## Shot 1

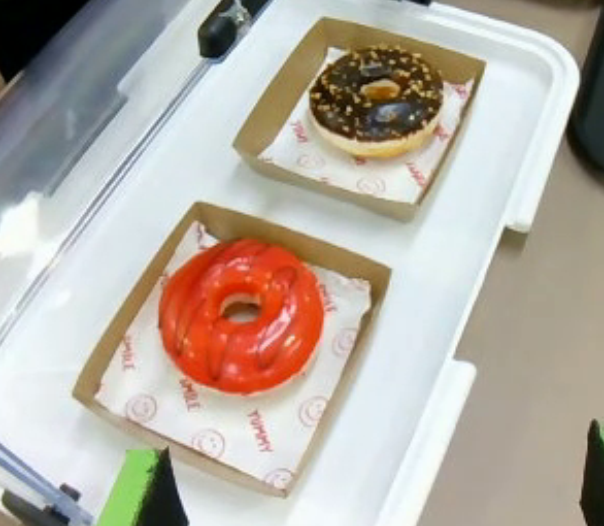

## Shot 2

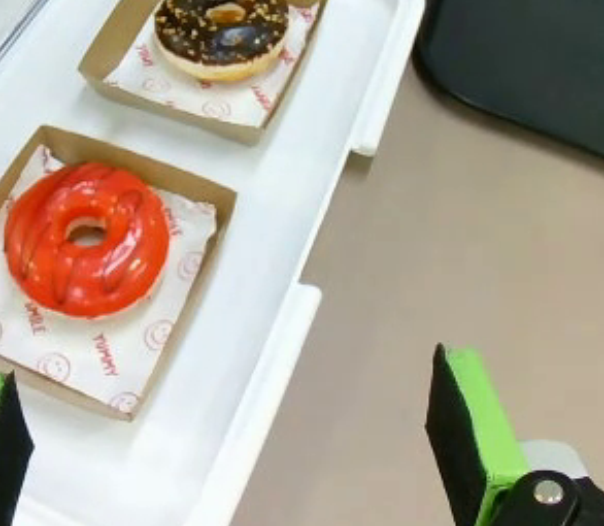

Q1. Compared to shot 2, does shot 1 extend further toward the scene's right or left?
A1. left

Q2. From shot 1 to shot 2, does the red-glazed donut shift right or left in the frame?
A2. left

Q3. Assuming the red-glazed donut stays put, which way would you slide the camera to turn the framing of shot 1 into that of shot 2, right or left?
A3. right

